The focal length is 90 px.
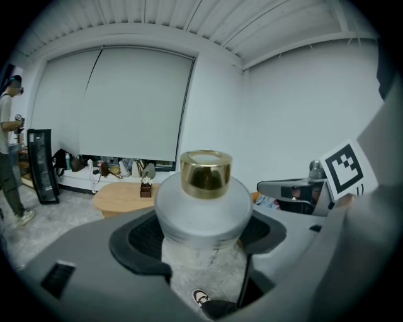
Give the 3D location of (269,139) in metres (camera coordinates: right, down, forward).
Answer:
(1.083, -0.333, 1.317)

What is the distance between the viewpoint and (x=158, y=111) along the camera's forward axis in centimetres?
134.9

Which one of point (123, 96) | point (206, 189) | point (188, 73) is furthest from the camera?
point (188, 73)

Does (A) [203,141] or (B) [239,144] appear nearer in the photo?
(A) [203,141]

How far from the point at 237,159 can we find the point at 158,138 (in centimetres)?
151.6

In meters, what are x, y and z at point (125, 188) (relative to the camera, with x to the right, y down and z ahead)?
(-0.813, 0.314, 0.850)

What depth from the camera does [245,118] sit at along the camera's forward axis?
5.557 ft

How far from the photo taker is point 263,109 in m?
1.361

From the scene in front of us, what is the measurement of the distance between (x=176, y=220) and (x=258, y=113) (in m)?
1.953

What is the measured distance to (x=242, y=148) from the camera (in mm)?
1765

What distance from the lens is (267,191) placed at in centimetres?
15.1

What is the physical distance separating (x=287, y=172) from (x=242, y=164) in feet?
2.594

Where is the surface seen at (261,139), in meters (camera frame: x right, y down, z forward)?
(1.015, -0.341, 1.433)

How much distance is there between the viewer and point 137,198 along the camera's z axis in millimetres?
776

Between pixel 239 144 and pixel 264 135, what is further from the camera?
pixel 239 144

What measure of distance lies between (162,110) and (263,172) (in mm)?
1927

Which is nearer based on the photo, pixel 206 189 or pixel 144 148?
pixel 206 189

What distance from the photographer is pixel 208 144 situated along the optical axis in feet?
5.382

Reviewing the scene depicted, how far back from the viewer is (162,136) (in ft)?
4.861

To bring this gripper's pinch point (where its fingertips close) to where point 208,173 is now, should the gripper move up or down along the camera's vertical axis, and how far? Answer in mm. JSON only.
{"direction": "up", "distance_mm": 43}

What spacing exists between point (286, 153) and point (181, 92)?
1924mm

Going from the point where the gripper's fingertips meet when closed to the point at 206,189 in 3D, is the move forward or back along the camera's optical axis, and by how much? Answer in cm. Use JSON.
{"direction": "back", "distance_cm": 3.7}

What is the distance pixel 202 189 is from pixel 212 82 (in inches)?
76.14

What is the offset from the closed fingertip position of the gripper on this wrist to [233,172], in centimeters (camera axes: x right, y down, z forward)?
(65.7, 21.0, 180.8)

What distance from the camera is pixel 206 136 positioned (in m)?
1.598

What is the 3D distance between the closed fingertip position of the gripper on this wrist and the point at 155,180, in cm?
149.3

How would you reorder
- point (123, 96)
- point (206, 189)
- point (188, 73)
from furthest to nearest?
point (188, 73), point (123, 96), point (206, 189)
